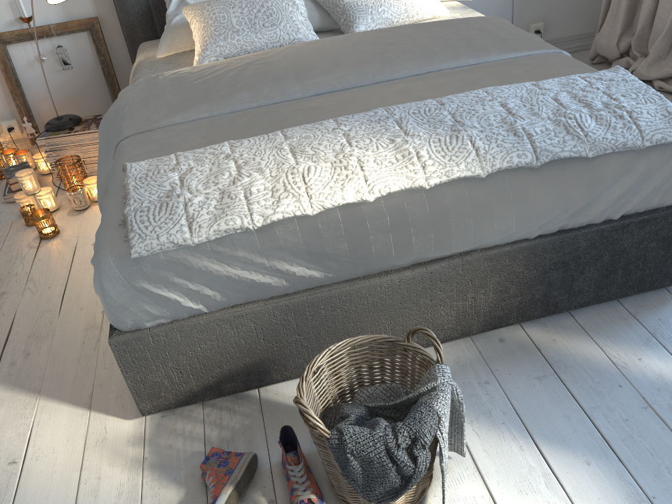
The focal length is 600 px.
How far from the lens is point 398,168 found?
4.74 feet

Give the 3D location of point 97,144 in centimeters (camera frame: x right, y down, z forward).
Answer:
(-115, -52, 291)

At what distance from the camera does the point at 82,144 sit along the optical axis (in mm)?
2910

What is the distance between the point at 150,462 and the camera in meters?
1.52

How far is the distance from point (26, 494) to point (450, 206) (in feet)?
4.14

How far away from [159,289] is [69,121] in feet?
6.22

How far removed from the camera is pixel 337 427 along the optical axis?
1180 mm

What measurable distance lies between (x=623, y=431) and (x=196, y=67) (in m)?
1.88

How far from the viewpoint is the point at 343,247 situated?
143cm

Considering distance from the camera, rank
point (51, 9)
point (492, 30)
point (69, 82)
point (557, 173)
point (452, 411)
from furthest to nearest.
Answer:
point (69, 82), point (51, 9), point (492, 30), point (557, 173), point (452, 411)

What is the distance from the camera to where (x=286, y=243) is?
1409 millimetres

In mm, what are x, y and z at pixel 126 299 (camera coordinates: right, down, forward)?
(-489, 111, 1409)

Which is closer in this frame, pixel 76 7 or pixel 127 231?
pixel 127 231

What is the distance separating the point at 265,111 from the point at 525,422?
1198 mm

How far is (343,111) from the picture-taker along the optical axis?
1.82 meters

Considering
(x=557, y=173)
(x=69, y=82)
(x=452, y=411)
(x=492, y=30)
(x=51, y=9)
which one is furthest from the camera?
(x=69, y=82)

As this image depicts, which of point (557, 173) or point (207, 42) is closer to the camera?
point (557, 173)

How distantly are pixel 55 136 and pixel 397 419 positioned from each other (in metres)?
2.29

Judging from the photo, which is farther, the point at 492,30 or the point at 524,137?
the point at 492,30

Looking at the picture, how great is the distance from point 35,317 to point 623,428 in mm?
1857

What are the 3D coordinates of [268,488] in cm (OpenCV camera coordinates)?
(-16, 56, 142)

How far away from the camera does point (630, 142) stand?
4.90 feet

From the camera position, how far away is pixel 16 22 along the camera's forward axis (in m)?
2.99
